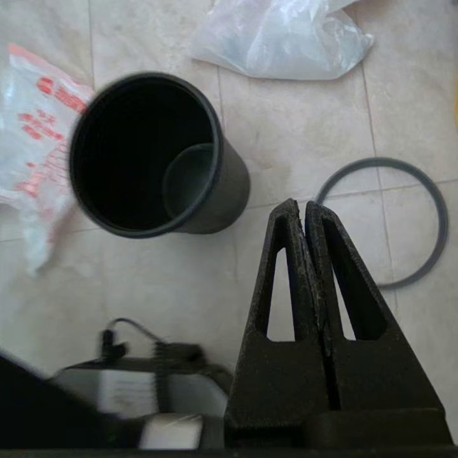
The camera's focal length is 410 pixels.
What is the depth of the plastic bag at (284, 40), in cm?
82.2
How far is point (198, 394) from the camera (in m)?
0.59
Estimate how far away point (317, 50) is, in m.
0.75
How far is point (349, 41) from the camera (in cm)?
77.1
